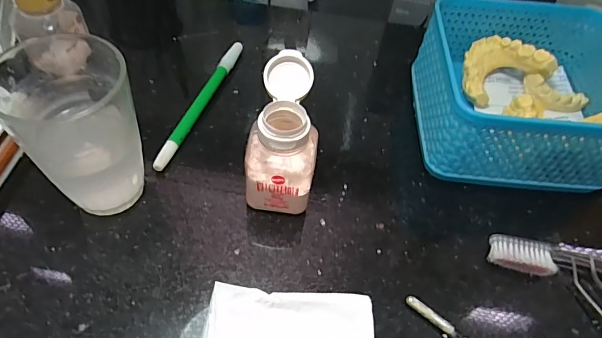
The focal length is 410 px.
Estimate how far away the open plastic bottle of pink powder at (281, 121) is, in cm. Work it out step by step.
Edge pixels: (296, 49), (272, 211)
Actual span across the line of sight ≈ 10.2 cm
Apparent span = sqrt((296 - 272)^2 + (211 - 49)^2) = 164 px
Distance from the camera = focal length * actual span / apparent span = 410 * 10.2 / 164 = 25.5 cm
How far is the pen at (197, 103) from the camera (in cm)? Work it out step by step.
Edge pixels: (241, 42), (155, 170)
Actual span across the line of sight ≈ 12.0 cm
Apparent span = sqrt((241 - 155)^2 + (170 - 42)^2) = 154 px
Distance from the camera = focal length * actual span / apparent span = 410 * 12.0 / 154 = 31.9 cm
